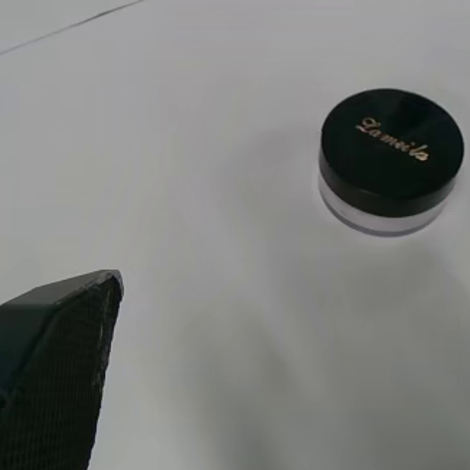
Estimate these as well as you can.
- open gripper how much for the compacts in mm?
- Approx. 50 mm
